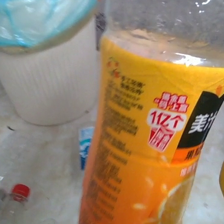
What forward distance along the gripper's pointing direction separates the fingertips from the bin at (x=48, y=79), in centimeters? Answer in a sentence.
For the fingertips to be even with the bin at (x=48, y=79), the arm must advance 34.6 centimeters.
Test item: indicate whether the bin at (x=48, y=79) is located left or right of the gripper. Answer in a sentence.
To line up with the bin at (x=48, y=79), the gripper must shift left.
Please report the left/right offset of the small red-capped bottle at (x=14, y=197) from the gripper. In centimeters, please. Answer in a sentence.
Measured sideways from the fingers, the position of the small red-capped bottle at (x=14, y=197) is 14.9 centimeters left.
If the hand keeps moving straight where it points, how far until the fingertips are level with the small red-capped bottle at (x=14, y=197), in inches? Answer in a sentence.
The forward offset of the small red-capped bottle at (x=14, y=197) from the gripper's fingertips along the tool axis is 7.7 inches.
